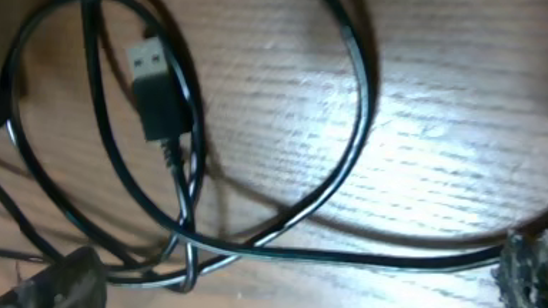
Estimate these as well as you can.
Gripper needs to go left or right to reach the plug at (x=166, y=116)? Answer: left
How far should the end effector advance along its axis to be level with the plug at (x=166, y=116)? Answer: approx. 7.1 cm
